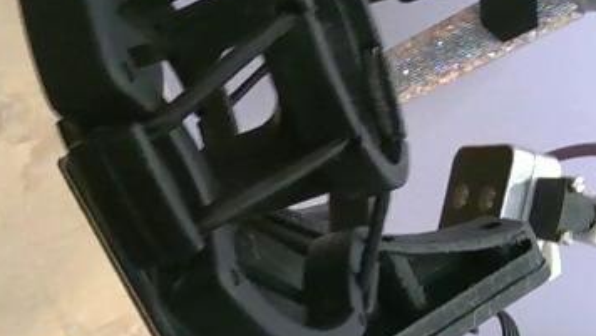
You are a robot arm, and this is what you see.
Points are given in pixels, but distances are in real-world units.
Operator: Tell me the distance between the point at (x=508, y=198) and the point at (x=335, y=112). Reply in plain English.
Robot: Just about 11.6 cm.
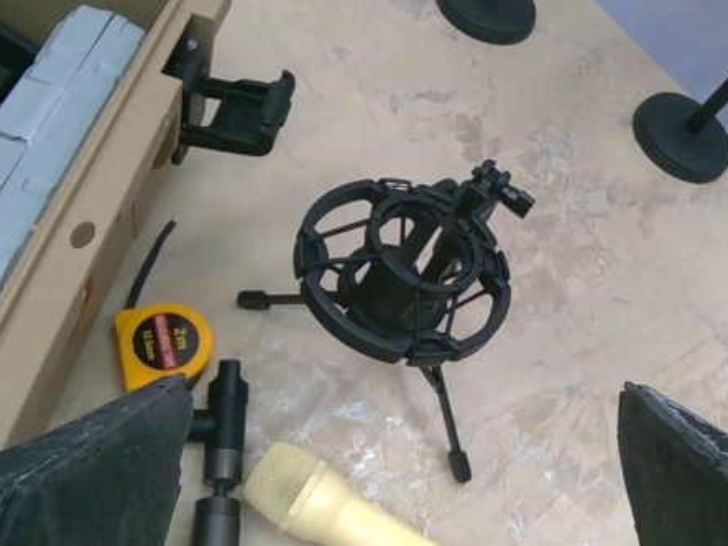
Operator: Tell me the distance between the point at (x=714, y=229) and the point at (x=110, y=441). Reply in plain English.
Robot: Just about 66.3 cm.
